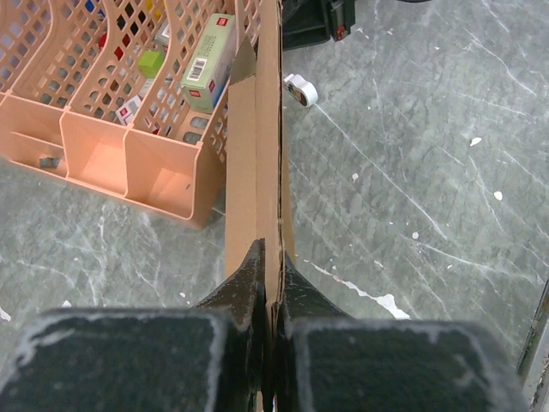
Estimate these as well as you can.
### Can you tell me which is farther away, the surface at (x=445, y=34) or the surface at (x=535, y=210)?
surface at (x=445, y=34)

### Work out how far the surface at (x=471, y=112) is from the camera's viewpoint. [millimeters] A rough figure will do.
412

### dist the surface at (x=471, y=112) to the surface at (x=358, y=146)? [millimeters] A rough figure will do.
149

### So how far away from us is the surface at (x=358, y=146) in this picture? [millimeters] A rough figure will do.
410

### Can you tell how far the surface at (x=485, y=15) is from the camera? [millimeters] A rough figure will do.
461

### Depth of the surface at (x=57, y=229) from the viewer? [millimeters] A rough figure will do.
408

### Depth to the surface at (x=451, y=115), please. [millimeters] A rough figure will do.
413

